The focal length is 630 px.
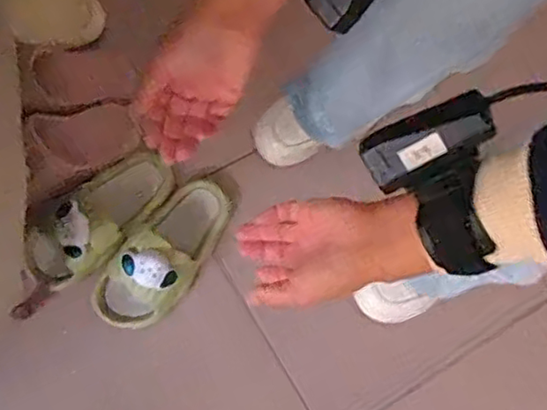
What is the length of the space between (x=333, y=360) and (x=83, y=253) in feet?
1.338

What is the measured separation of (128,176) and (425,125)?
0.585 metres

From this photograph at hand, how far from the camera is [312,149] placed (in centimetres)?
91.7

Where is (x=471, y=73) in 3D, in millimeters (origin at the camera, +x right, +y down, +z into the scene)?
(234, -155, 775)

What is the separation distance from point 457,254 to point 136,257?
514 millimetres

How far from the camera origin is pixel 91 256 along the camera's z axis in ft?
2.664

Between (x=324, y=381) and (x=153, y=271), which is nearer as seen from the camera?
(x=153, y=271)

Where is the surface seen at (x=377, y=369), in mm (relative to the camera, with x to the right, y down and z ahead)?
(151, 241, 920)

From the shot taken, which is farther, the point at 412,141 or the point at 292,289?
the point at 292,289

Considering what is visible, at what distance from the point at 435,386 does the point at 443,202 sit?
1.936 feet

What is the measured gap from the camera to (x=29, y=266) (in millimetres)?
796

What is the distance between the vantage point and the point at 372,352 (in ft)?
3.089

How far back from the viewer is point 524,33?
674 mm

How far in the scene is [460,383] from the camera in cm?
88.0

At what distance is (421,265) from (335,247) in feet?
0.212

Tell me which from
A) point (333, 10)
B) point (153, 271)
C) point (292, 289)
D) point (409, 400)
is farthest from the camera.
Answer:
point (409, 400)

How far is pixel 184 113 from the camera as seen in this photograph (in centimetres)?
51.0

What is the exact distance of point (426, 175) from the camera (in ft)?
1.206

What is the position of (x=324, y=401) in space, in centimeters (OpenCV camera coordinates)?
(7.4, 28.6, 91.0)

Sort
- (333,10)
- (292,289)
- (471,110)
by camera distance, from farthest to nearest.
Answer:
1. (292,289)
2. (333,10)
3. (471,110)

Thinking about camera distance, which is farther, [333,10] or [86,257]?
[86,257]

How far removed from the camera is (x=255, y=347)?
991 mm

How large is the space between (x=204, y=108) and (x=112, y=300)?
1.337 ft
